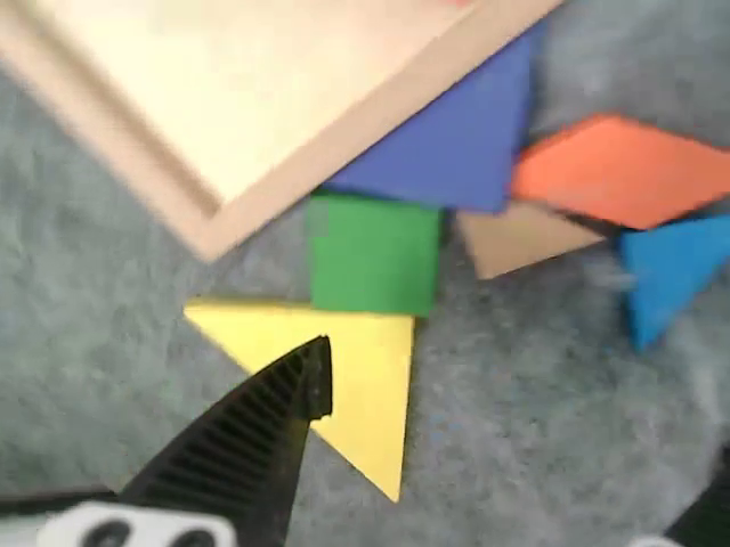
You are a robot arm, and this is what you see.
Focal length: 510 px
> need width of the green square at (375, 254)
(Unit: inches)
Looks like 1.4 inches.
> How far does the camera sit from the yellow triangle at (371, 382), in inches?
Approximately 6.6 inches.
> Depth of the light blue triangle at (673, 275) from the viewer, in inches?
That's 6.1 inches.
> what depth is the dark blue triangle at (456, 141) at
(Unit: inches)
That's 5.2 inches.
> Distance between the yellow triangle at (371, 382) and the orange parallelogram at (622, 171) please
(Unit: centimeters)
~9.7 centimeters
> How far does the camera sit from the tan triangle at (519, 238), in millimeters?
Its depth is about 147 millimeters.
